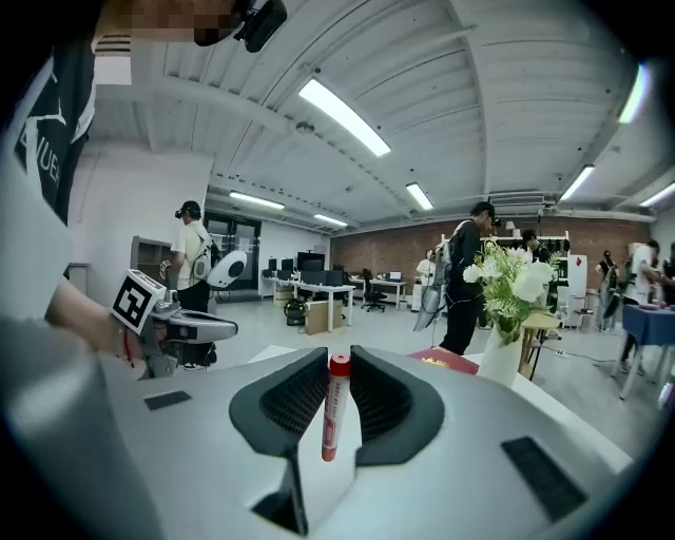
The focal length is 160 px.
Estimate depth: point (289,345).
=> 2.04 m
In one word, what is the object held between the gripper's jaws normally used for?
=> Writing
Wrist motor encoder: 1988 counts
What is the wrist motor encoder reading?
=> 1988 counts
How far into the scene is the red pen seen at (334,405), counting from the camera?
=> 0.10 m
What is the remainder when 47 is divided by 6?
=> The remainder is 5.
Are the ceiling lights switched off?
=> No, they are lit.
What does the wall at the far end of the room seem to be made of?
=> It seems to be made of reddish-brown brick.
